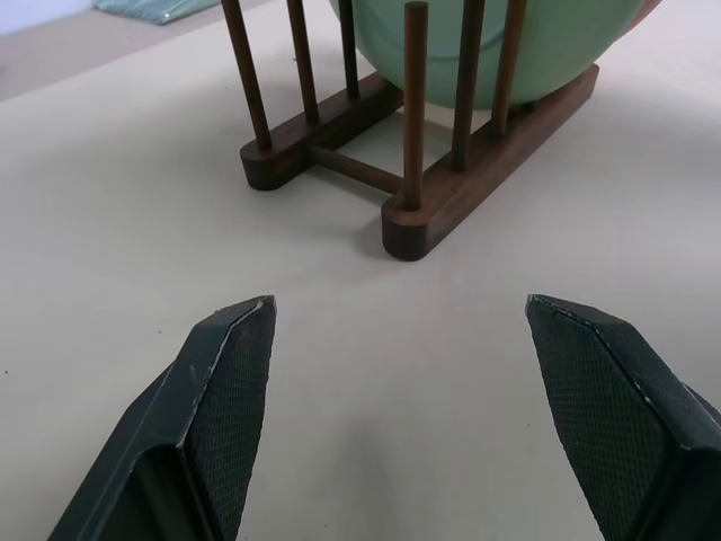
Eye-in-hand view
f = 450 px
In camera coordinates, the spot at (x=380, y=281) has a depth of 190 millimeters.
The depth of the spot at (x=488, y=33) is 202 millimeters.
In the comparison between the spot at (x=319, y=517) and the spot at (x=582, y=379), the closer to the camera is the spot at (x=582, y=379).
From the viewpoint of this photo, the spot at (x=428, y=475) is 126 millimeters away.
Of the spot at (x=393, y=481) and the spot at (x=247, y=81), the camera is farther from the spot at (x=247, y=81).
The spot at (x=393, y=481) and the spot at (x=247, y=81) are 186 millimeters apart.
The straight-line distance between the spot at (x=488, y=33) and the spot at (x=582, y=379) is 179 millimeters.
